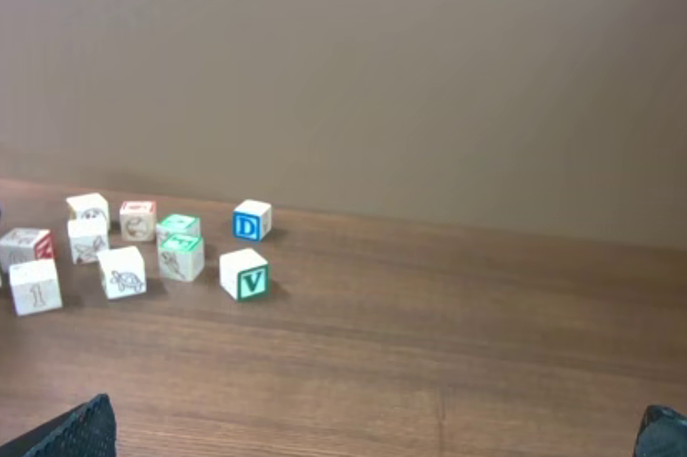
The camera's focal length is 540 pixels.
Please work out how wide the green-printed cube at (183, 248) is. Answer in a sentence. It measures about 0.037 m.
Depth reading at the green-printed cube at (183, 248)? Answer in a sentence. The green-printed cube at (183, 248) sits about 0.452 m away.
